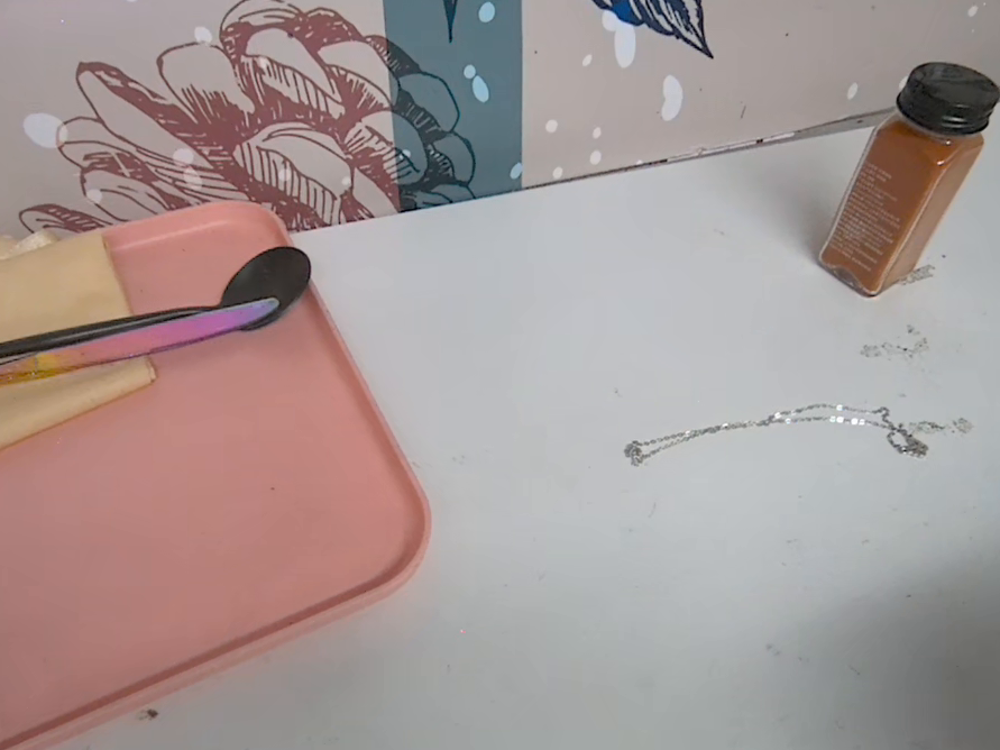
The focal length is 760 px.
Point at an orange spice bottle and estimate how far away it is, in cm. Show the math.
Pixel: (927, 144)
Opposite edges: (866, 151), (951, 200)
Apparent span = sqrt((951 - 866)**2 + (200 - 151)**2) = 98 px
Real span ~ 4.8 cm
Distance from the camera = focal length * real span / apparent span = 760 * 4.8 / 98 = 37.2 cm
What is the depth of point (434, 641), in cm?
30.0
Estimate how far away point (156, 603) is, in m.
0.303
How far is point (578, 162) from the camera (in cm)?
53.1
